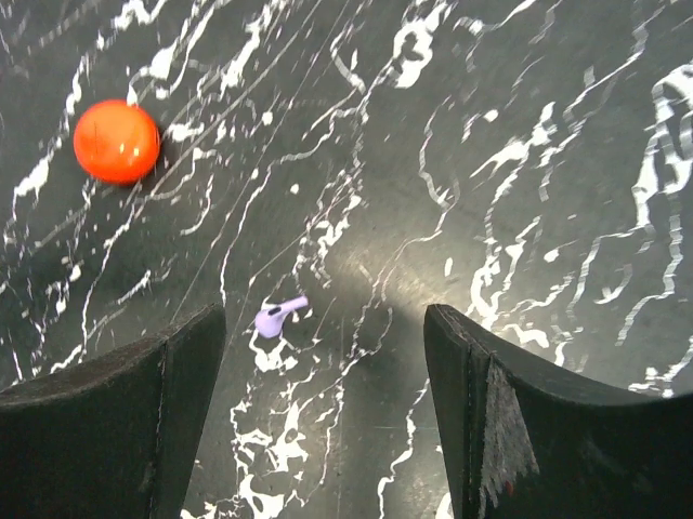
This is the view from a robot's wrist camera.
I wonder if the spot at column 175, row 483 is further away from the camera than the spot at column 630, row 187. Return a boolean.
False
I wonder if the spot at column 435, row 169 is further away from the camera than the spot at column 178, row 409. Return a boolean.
True
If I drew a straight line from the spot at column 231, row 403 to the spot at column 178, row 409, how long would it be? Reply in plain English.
My estimate is 15.3 centimeters.
